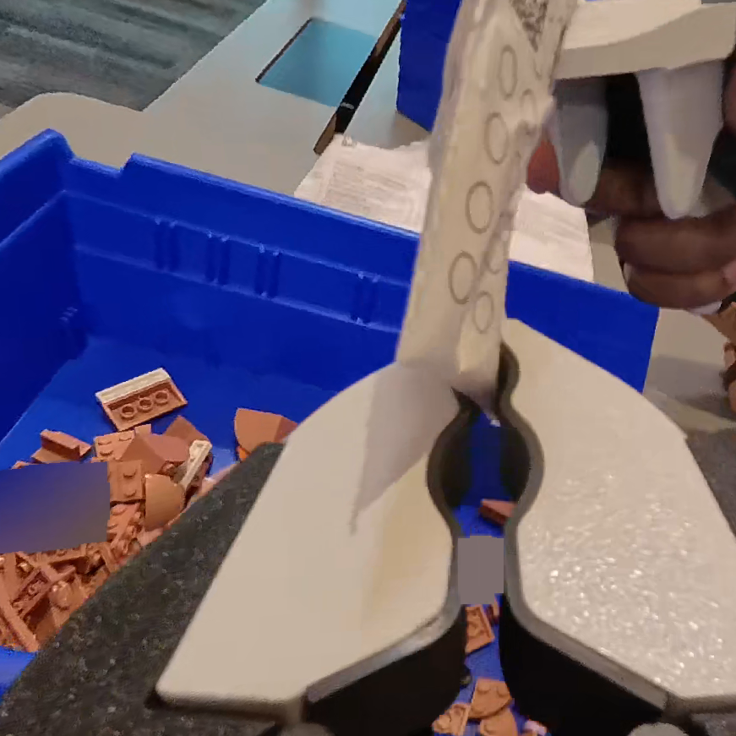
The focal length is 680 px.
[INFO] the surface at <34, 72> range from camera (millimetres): 2309
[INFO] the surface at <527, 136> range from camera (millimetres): 92
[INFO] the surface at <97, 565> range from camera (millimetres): 276
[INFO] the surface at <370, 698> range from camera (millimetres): 68
